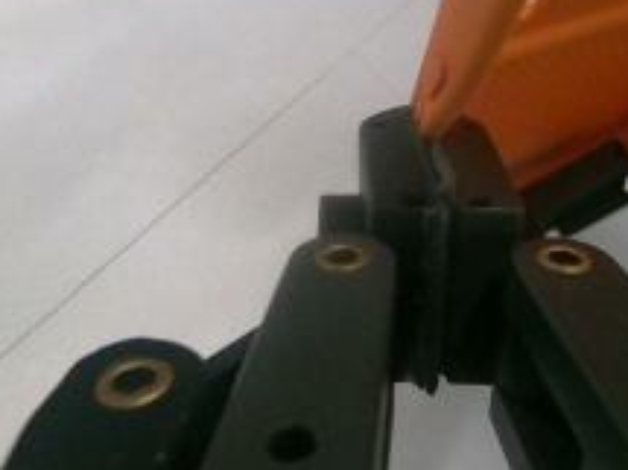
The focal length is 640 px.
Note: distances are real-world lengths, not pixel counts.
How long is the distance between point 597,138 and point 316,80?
0.564 ft

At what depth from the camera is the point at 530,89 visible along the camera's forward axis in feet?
0.386

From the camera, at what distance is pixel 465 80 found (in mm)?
99

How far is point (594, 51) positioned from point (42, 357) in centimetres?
18.5

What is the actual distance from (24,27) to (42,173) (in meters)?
0.064

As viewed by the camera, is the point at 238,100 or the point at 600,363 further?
the point at 238,100

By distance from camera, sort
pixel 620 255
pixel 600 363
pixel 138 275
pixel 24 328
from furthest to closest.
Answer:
pixel 620 255, pixel 138 275, pixel 24 328, pixel 600 363

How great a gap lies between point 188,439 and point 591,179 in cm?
12.3

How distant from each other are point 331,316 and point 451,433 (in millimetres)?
204

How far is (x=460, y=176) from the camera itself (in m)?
0.094

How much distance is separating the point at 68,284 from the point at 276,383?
179 mm

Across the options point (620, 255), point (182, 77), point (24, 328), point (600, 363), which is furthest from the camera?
point (620, 255)

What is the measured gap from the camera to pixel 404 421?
249 millimetres

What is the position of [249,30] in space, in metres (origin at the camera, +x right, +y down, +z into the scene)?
(-0.029, -0.095, 0.297)

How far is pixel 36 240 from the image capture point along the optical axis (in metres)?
0.225

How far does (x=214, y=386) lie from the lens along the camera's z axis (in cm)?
7.1

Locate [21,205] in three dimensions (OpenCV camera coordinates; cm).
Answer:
(-10.0, -1.0, 22.8)

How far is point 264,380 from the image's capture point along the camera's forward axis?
0.203 feet

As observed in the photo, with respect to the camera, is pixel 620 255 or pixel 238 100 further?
pixel 620 255

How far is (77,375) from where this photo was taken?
6.8 cm

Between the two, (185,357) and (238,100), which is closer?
(185,357)

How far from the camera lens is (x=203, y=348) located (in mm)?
231

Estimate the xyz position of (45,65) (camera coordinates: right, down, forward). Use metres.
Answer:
(-0.102, -0.065, 0.252)
